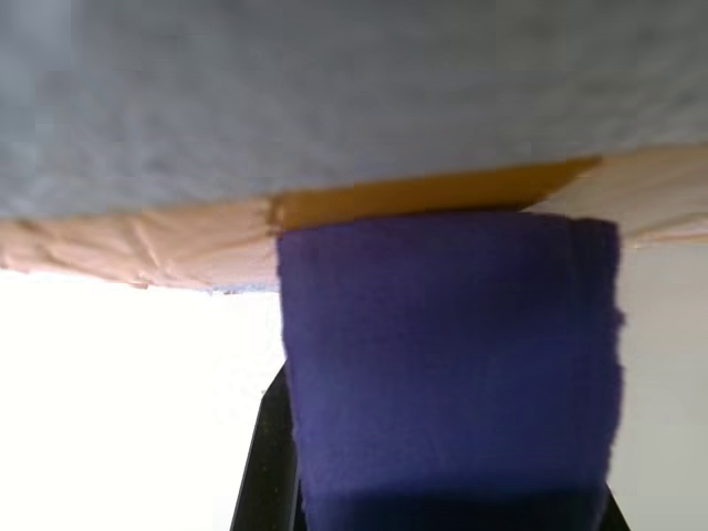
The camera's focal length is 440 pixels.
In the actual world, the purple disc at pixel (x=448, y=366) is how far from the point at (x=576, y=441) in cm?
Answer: 1.9
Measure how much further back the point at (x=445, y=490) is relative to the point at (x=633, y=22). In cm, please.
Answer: 2.7
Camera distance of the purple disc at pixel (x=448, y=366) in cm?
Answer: 5.1
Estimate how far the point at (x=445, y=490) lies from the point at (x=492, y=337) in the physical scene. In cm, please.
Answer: 2.0
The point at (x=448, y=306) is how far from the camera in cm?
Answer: 5.0
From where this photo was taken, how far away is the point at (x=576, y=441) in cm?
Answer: 5.3
